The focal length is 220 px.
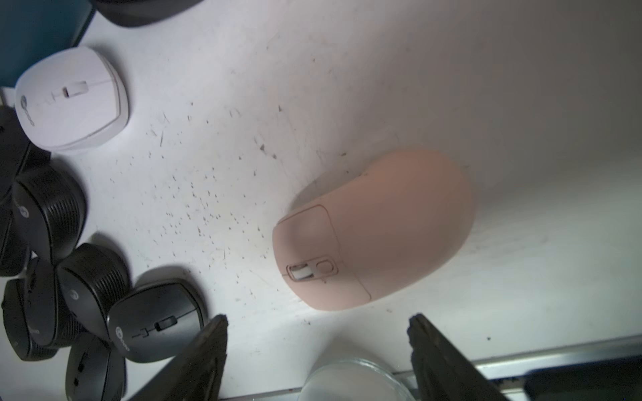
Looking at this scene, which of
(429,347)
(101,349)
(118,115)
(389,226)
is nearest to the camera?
(429,347)

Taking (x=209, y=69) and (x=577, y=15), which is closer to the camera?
(x=577, y=15)

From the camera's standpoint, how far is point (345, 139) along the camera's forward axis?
0.129 m

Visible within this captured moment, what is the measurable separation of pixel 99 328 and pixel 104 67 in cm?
20.8

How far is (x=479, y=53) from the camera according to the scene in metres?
0.103

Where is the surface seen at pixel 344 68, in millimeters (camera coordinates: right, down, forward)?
(14, -65, 121)

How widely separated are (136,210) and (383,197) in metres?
0.208

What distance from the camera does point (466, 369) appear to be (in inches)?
2.58

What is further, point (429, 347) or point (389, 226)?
point (389, 226)

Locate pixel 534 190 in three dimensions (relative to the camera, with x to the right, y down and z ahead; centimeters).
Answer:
(10.2, -0.3, 10.6)

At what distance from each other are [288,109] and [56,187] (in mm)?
221

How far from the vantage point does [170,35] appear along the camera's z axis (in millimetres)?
151

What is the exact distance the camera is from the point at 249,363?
18.7cm

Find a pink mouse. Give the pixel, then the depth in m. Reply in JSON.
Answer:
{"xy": [375, 232], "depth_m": 0.102}

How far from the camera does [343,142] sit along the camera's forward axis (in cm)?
12.9

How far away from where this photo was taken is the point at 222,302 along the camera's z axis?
18.3 centimetres

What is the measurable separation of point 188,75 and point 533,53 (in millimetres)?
191

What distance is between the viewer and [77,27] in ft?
0.533
